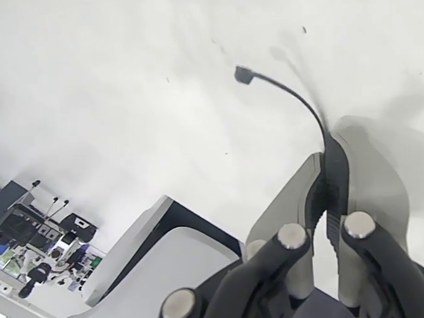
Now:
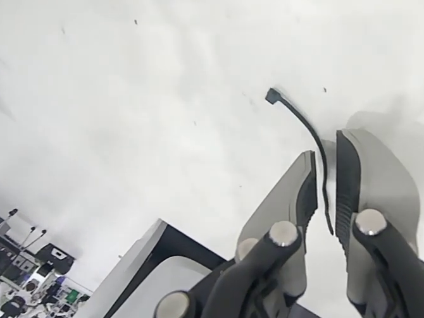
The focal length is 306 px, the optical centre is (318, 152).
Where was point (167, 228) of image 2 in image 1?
[173, 204]
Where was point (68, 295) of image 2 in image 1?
[92, 262]
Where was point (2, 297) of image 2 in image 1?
[29, 264]
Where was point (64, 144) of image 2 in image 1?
[51, 110]
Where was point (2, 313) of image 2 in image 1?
[30, 278]
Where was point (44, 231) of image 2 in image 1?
[66, 201]
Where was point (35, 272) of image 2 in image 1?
[60, 240]
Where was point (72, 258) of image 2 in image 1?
[94, 227]
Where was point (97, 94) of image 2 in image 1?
[69, 51]
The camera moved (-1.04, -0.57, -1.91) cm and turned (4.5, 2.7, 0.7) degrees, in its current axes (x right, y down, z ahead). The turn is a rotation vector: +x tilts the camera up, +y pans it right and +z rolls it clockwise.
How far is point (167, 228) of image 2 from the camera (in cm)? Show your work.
Same point in image 1: (173, 204)
Lens distortion: too large to triangulate
Estimated depth ≈ 62.3 cm
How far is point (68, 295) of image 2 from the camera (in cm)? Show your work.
Same point in image 1: (92, 262)
Lens distortion: too large to triangulate
Estimated depth ≈ 404.8 cm
